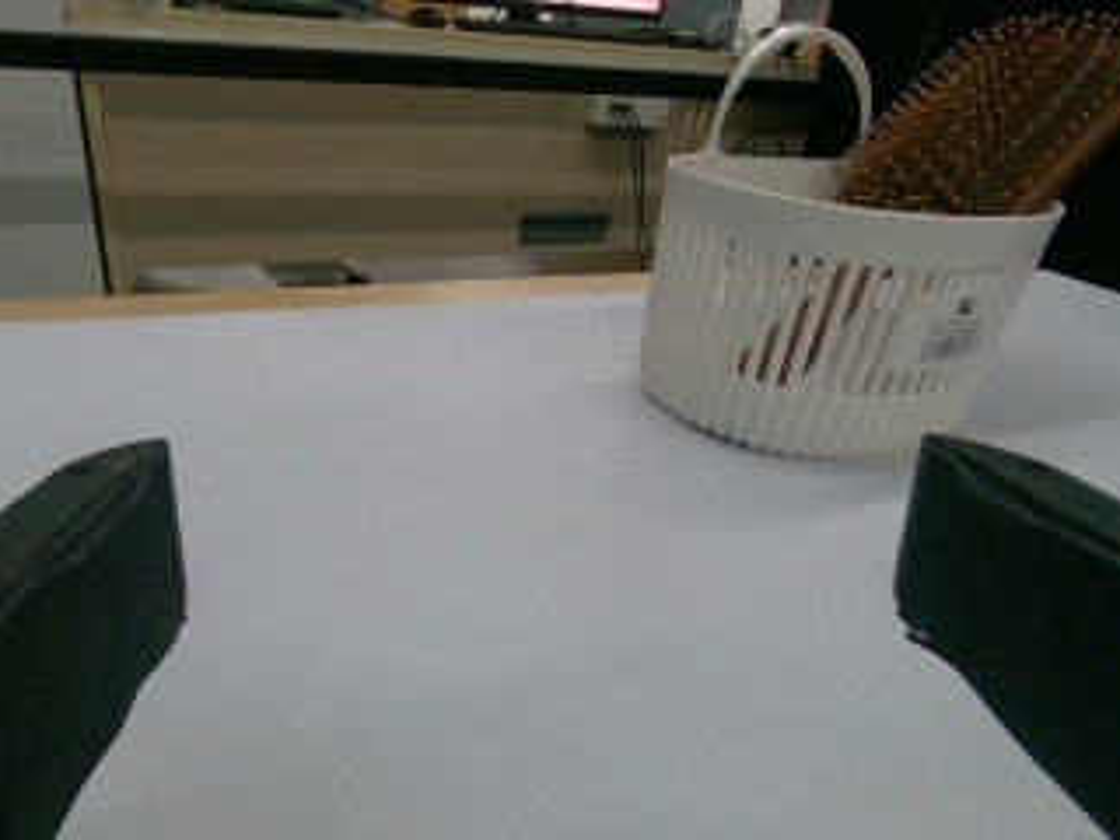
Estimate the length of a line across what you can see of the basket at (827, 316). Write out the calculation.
True span ≈ 14.4 cm
Edges: (667, 180), (996, 344)
Span in the image = √((996 - 667)² + (344 - 180)²) = 368 px
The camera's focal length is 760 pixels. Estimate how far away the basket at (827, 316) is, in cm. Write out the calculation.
Distance from the camera = focal length · true span / span in the image = 760 · 14.4 / 368 = 29.7 cm
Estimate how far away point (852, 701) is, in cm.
19.5
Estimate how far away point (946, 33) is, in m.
1.132
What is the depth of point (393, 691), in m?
0.188
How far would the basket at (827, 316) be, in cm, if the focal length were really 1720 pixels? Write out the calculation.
Distance from the camera = focal length · true span / span in the image = 1720 · 14.4 / 368 = 67.3 cm
